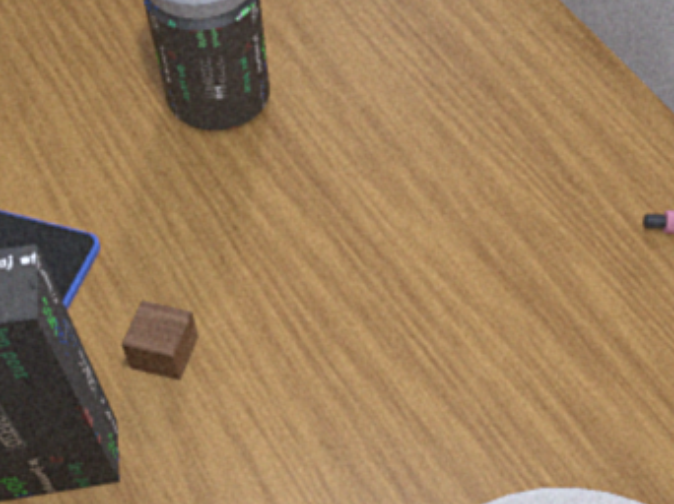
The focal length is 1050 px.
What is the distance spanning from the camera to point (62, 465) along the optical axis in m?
0.56

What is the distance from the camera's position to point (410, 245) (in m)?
0.68

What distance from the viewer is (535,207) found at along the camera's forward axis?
0.69 meters

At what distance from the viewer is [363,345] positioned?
63.4 cm

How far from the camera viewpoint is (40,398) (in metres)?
0.50

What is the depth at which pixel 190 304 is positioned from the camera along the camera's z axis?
0.65m
